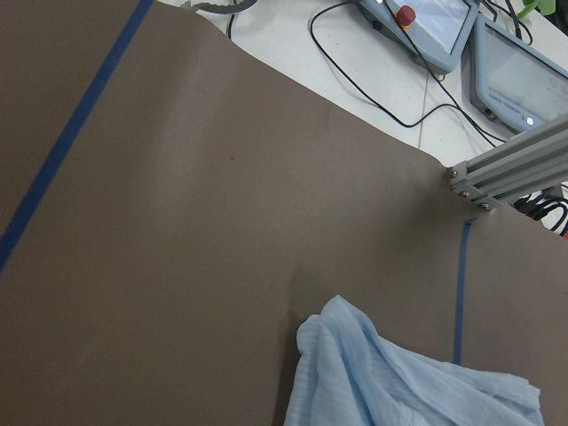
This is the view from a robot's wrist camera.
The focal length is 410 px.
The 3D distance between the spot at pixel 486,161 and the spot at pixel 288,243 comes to 24 cm.
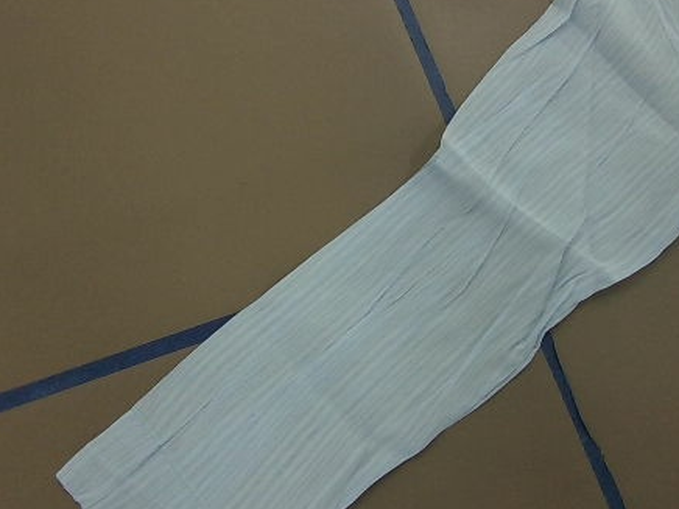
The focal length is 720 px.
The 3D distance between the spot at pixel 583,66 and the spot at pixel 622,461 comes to 26 cm.
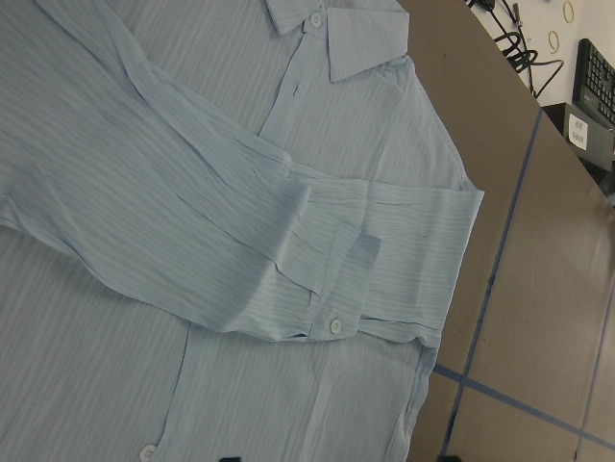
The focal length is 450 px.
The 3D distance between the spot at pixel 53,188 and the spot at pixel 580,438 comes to 90 cm.
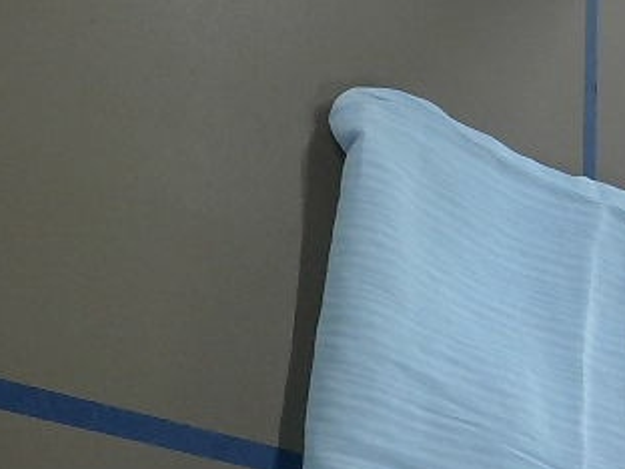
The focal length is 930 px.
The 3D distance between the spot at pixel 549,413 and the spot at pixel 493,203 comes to 10 cm.
